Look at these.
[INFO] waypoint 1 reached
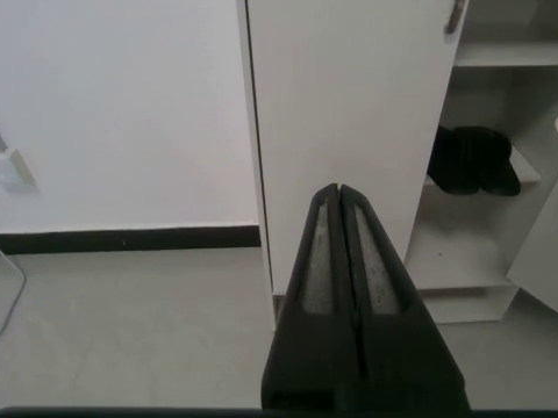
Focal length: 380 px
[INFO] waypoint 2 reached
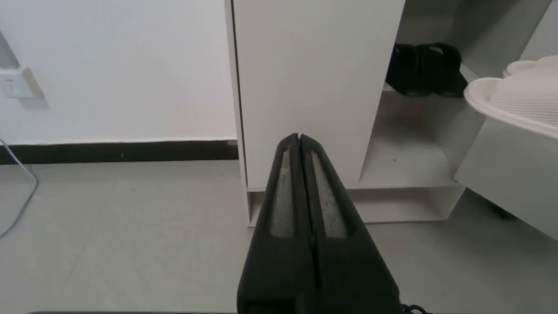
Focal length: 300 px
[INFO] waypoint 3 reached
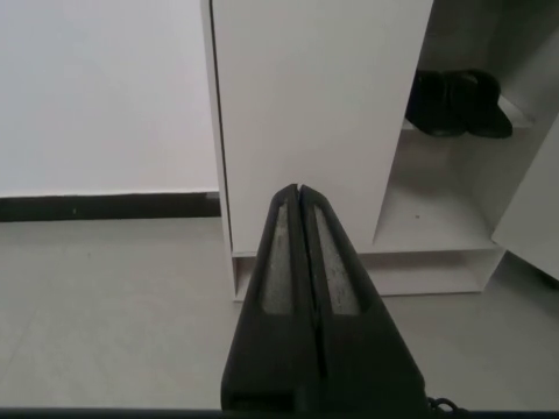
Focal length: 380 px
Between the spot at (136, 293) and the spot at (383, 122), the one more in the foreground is the spot at (383, 122).
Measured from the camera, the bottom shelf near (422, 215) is 80.0 cm away.
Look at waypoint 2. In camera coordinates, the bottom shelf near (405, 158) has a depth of 79.7 cm.
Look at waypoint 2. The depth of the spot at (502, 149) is 62.3 cm.
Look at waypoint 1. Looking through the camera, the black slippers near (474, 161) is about 69.9 cm away.
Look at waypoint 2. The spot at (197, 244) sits 76.5 cm from the camera.
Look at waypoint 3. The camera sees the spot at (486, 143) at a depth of 78.1 cm.
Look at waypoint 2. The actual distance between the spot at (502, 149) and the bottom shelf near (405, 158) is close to 21.6 cm.
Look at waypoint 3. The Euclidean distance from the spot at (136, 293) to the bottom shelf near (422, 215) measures 62.3 cm.
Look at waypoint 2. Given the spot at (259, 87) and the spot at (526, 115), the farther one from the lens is the spot at (259, 87).
